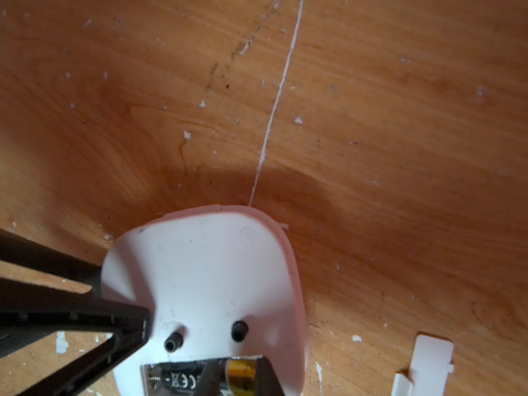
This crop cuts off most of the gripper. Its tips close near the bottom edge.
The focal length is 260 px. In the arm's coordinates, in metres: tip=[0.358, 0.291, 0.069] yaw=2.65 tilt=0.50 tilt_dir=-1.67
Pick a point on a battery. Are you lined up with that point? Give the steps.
Battery: pixel (238, 374)
Where the gripper would land: (243, 364)
Gap right in the picture ~ -0.002 m
Gap up in the picture ~ -0.003 m
Picture right, in the arm's axes = (cos(yaw), sin(yaw)) = (cos(2.65), sin(2.65)) = (-0.882, 0.472)
Picture up, in the arm's axes = (-sin(yaw), cos(yaw)) = (-0.472, -0.882)
Move = gap right * picture right + gap up * picture up = -0.002 * (-0.882, 0.472) + (-0.003) * (-0.472, -0.882) = (0.003, 0.002) m
Target = tip + move = (0.358, 0.291) + (0.003, 0.002) = (0.361, 0.293) m
Length of the move = sqrt(0.003**2 + 0.002**2) = 0.004 m
Lined up (within 0.02 m)? 0.004 < 0.02, so yes
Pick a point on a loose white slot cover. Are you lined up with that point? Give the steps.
Loose white slot cover: pixel (420, 389)
Where the gripper would land: (243, 364)
Gap right in the picture ~ 0.084 m
Gap up in the picture ~ -0.027 m
Picture right, in the arm's axes = (cos(yaw), sin(yaw)) = (cos(2.65), sin(2.65)) = (-0.882, 0.472)
Picture up, in the arm's axes = (-sin(yaw), cos(yaw)) = (-0.472, -0.882)
Move = gap right * picture right + gap up * picture up = 0.084 * (-0.882, 0.472) + (-0.027) * (-0.472, -0.882) = (-0.061, 0.063) m
Target = tip + move = (0.358, 0.291) + (-0.061, 0.063) = (0.297, 0.354) m
Length of the move = sqrt((-0.061)**2 + 0.063**2) = 0.088 m
Lined up (within 0.02 m)? 0.088 >= 0.02, so no
